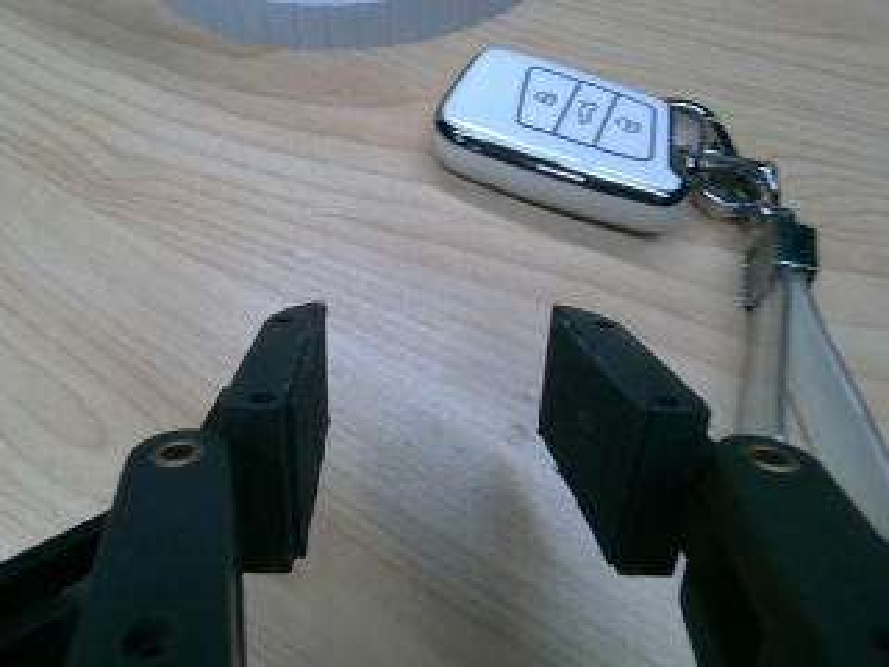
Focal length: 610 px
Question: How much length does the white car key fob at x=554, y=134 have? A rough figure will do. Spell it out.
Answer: Six centimetres.

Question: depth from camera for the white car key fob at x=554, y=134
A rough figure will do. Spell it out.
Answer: Fifteen centimetres.

